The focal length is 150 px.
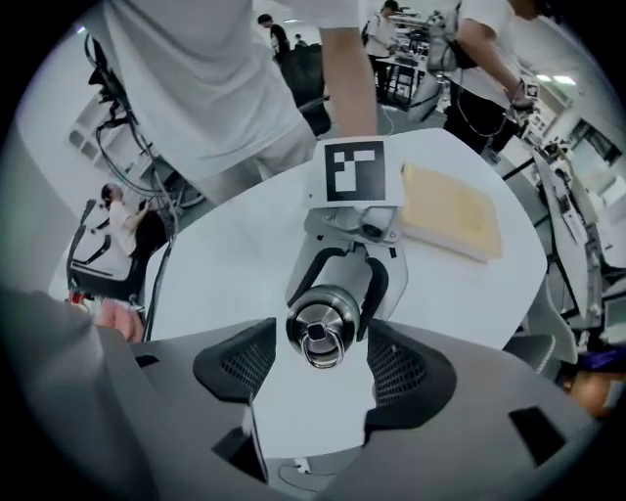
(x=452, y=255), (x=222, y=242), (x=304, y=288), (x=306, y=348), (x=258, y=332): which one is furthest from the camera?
(x=222, y=242)

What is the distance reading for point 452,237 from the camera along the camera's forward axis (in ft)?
0.635

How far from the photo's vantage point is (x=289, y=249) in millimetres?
277

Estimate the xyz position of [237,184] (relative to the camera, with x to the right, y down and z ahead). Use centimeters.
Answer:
(-27.7, -22.0, 45.1)

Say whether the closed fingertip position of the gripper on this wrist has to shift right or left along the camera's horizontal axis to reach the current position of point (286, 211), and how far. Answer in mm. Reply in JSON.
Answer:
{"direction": "left", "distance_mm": 61}

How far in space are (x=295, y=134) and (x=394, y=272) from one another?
0.466m

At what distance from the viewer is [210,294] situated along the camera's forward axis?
270 millimetres

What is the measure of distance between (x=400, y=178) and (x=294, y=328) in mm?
150

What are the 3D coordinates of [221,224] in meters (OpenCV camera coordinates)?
(-0.236, -0.058, 0.324)

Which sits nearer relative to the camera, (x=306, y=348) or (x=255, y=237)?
(x=306, y=348)

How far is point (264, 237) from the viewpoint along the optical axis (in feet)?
0.963

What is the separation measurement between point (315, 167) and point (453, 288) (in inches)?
11.45

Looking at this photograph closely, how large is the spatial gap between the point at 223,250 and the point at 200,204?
201.9 cm

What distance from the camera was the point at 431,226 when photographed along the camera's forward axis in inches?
8.06

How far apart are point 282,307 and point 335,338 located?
16.8 centimetres

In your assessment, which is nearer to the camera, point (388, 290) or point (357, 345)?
point (388, 290)

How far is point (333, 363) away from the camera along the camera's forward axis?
98 mm

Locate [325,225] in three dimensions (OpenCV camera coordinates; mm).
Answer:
(8, -24, 153)

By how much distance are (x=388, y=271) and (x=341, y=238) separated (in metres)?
0.056

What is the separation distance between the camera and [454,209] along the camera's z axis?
0.674 ft

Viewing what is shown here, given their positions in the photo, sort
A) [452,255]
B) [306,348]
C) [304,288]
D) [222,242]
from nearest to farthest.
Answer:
1. [306,348]
2. [304,288]
3. [452,255]
4. [222,242]

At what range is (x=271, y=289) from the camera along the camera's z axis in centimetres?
25.6

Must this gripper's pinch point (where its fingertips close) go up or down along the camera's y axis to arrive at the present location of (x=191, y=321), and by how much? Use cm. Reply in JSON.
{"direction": "down", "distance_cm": 11.4}

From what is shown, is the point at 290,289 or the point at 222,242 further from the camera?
the point at 222,242

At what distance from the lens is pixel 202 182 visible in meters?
0.403

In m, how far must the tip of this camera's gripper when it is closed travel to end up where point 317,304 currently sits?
0.012

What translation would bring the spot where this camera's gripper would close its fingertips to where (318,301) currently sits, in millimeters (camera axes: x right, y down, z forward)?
(7, -12, 5)
